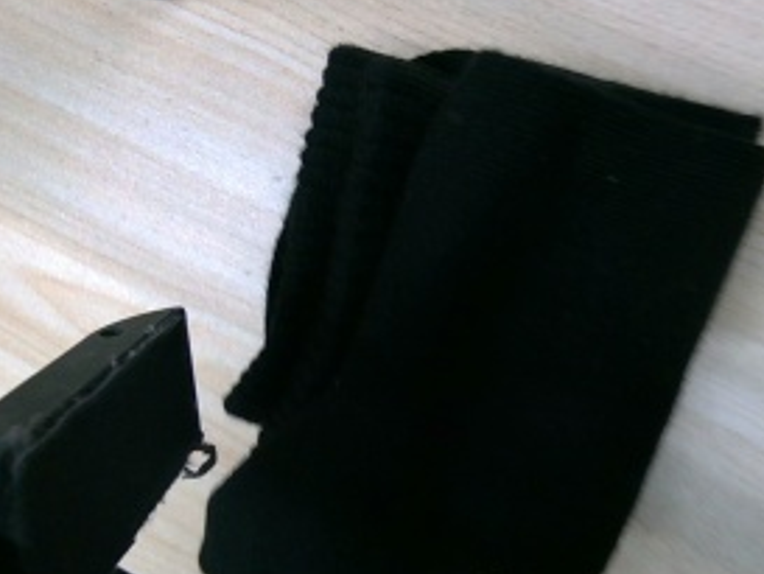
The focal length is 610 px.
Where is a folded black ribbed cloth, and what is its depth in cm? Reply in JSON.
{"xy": [544, 219], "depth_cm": 11.1}
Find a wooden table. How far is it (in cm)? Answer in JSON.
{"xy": [12, 166], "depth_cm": 14.8}
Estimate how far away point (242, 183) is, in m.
0.136
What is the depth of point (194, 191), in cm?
13.9
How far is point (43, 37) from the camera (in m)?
0.140
